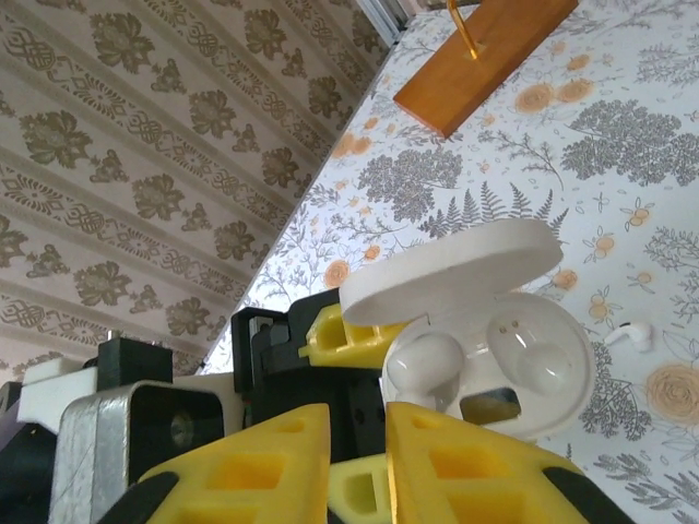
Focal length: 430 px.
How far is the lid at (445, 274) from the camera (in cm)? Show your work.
Real span ≈ 5.8 cm
Edges: (342, 310), (555, 237)
Apparent span = √((555 − 342)² + (310 − 237)²) = 225 px
Depth = focal length × real span ÷ apparent span = 430 × 5.8 ÷ 225 = 11.1 cm
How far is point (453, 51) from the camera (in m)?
0.562
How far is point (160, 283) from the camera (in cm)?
63.3
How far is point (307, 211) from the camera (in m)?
0.634
